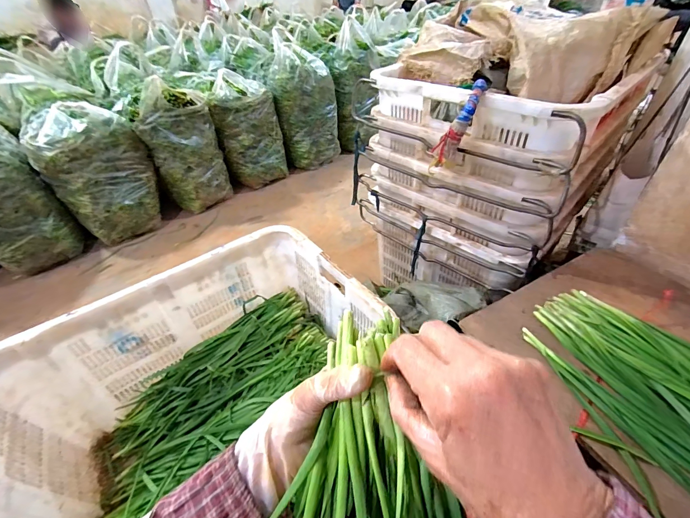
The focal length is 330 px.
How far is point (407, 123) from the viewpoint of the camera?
712 millimetres

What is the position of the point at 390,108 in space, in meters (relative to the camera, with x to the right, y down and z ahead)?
(0.105, -0.347, 0.753)

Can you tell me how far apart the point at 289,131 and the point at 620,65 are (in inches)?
53.18

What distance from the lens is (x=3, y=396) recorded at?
60.9 cm

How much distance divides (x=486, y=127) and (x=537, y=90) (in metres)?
0.125

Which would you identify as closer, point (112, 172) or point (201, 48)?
point (112, 172)

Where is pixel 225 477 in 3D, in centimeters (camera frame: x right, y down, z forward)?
(-9.1, 16.7, 24.9)

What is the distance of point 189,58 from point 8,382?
5.480 feet

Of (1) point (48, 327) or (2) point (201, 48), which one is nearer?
(1) point (48, 327)

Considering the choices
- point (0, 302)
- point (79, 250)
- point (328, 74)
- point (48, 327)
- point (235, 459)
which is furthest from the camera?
point (328, 74)

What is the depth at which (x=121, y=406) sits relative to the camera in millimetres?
791

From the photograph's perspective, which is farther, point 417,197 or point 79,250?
point 79,250

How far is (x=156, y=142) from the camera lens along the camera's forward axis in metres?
1.300

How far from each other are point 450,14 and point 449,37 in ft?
0.846

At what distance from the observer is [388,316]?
283mm

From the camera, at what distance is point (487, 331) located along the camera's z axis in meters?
0.540

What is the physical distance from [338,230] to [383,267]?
0.406m

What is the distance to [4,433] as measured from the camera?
0.566 meters

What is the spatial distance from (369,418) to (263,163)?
5.247 ft

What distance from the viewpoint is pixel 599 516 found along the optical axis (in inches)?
5.58

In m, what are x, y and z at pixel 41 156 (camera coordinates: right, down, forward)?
(-1.064, -0.359, 1.141)

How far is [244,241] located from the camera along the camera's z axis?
0.779 metres

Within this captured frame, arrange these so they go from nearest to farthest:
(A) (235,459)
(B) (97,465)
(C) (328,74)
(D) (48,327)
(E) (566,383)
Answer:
(A) (235,459) → (E) (566,383) → (D) (48,327) → (B) (97,465) → (C) (328,74)
